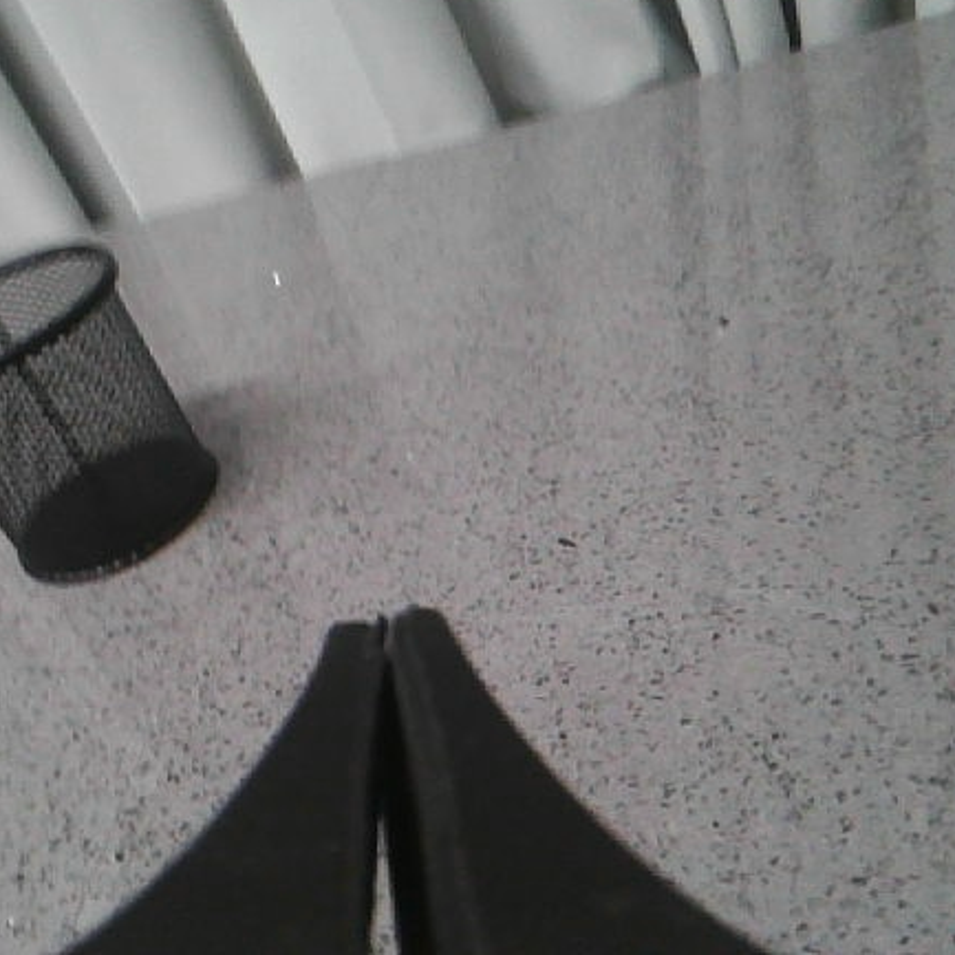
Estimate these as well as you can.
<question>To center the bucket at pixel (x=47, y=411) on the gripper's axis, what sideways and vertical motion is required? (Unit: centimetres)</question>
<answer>11.0cm left / 5.7cm down</answer>
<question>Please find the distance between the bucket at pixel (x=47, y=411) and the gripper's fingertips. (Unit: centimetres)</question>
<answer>approximately 26.6cm</answer>
